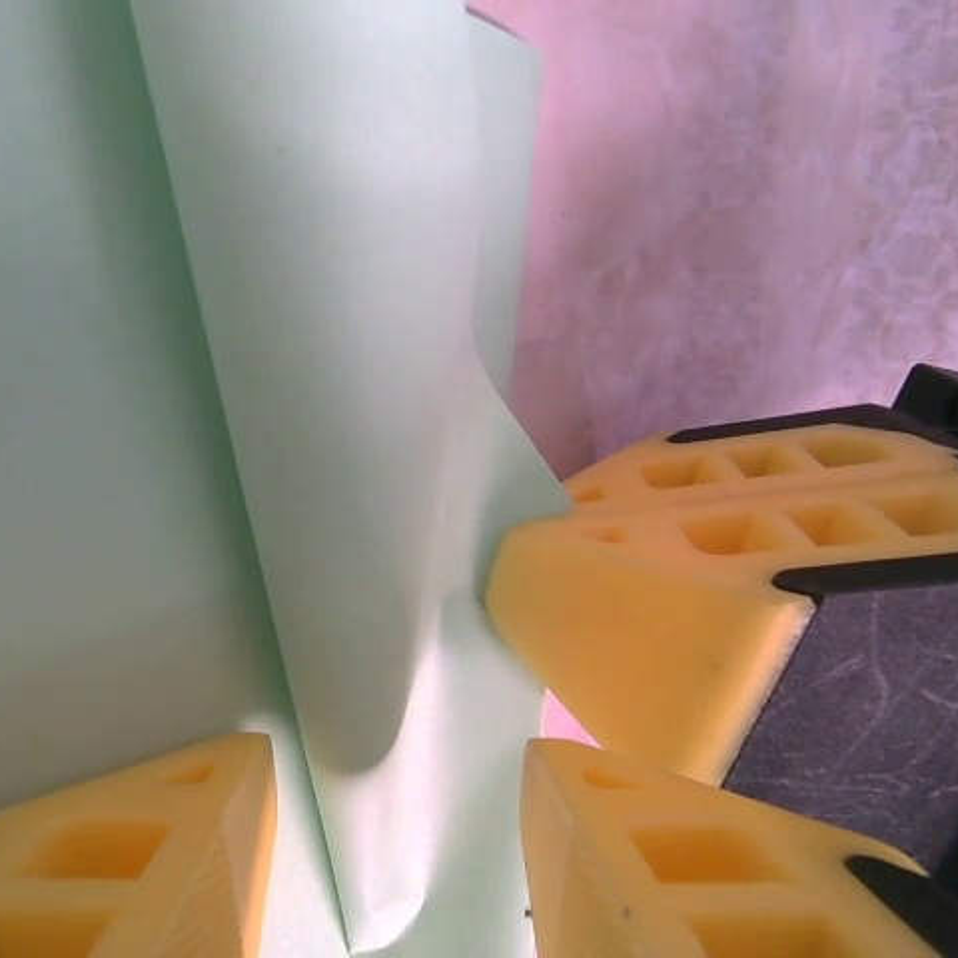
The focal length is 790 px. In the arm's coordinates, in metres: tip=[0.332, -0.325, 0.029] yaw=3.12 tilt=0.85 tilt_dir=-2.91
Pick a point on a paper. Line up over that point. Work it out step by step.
Paper: pixel (318, 124)
Going straight down, the gripper lands at: (350, 745)
Offset right in the image ≈ -0.009 m
Offset up in the image ≈ 0.070 m
Image right, in the arm's axes = (cos(yaw), sin(yaw)) = (cos(3.12), sin(3.12)) = (-1.000, 0.022)
Image up, in the arm's axes = (-sin(yaw), cos(yaw)) = (-0.022, -1.000)
Move = offset right * image right + offset up * image up = -0.009 * (-1.000, 0.022) + 0.070 * (-0.022, -1.000) = (0.007, -0.070) m
New position = tip + move = (0.332, -0.325) + (0.007, -0.070) = (0.339, -0.395) m
Length of the move = sqrt(0.007^2 + (-0.070)^2) = 0.070 m
Lined up before moving (within 0.02 m)? 0.070 >= 0.02, so no
